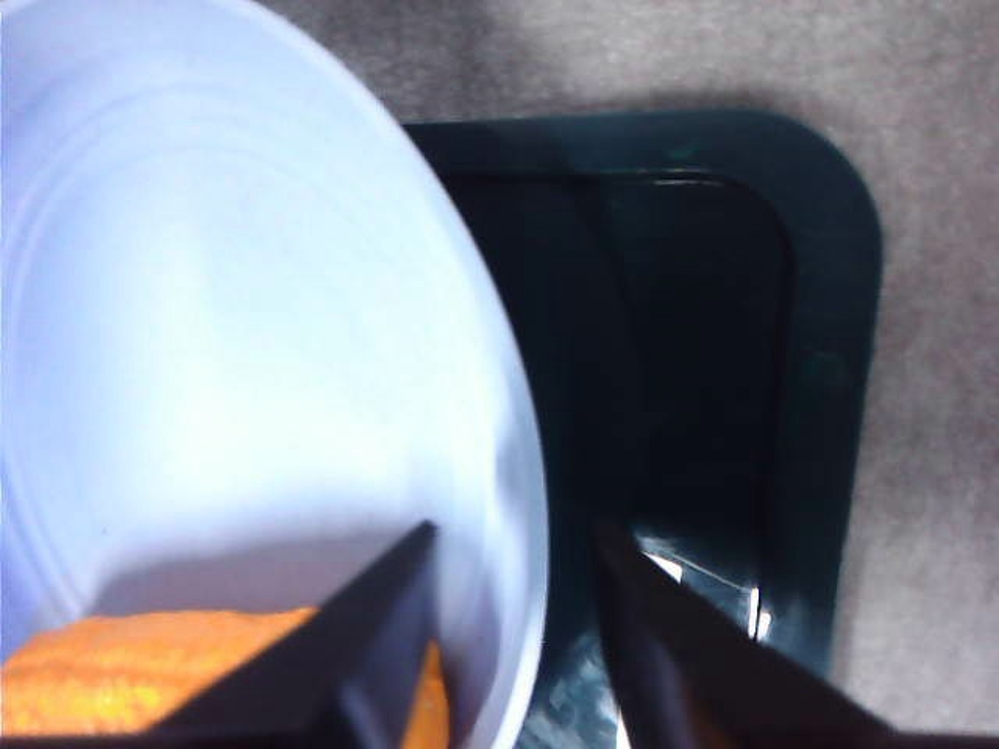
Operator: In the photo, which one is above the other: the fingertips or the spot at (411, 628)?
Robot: The fingertips.
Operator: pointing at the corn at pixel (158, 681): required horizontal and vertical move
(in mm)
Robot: 68 millimetres to the left / 30 millimetres down.
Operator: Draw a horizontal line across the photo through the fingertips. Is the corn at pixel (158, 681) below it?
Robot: Yes.
